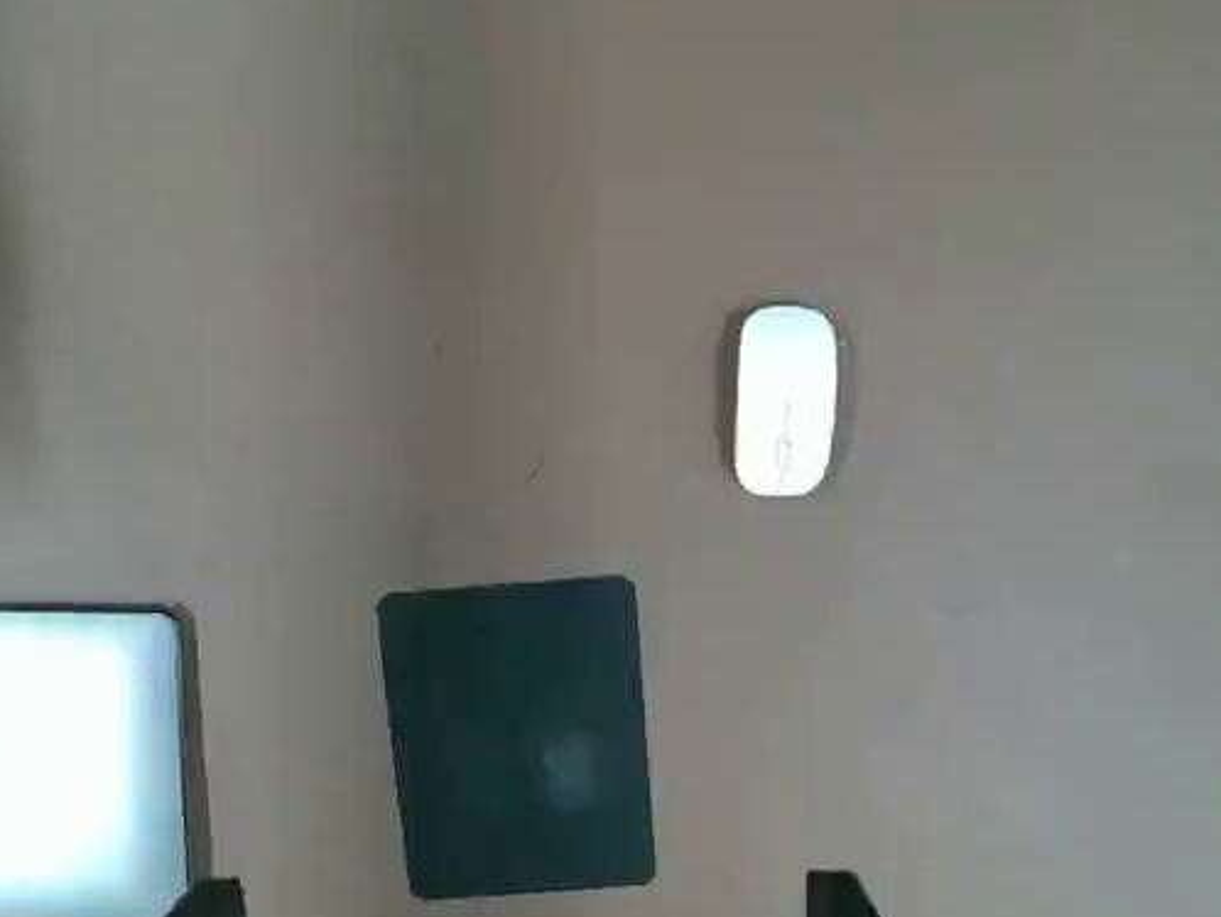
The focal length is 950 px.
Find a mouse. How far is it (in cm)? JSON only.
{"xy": [785, 400], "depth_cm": 57.4}
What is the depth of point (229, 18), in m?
0.558
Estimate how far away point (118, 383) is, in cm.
58.8
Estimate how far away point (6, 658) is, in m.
0.608
